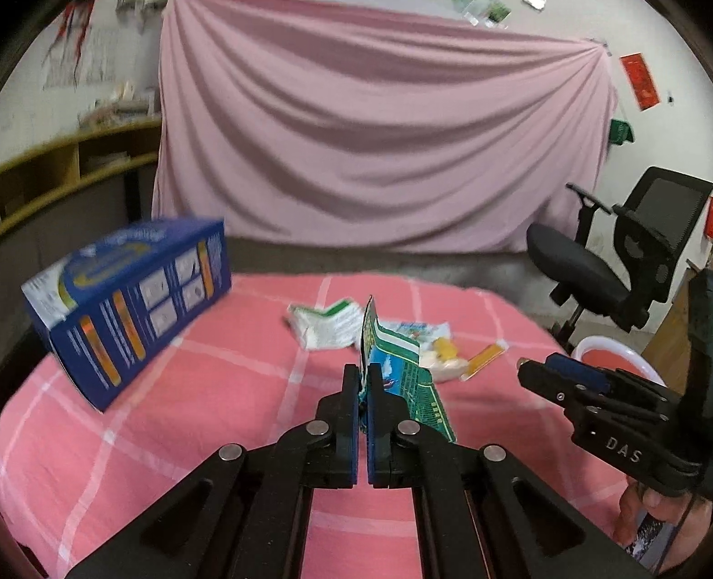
[INFO] the point at x=505, y=236 z-depth (millimeters): 1013
[INFO] distance from the point at x=380, y=401 to the point at x=359, y=236 (millimeters): 960
[INFO] range to the point at x=429, y=508 (millimeters): 45
[INFO] the point at x=382, y=184 z-depth (millimeters): 931
[INFO] the point at x=223, y=238 camera distance (millimeters): 238
[INFO] range the point at x=223, y=238 to the point at x=517, y=401 (millimeters): 304
[INFO] the point at x=359, y=236 range from camera (millimeters): 1023
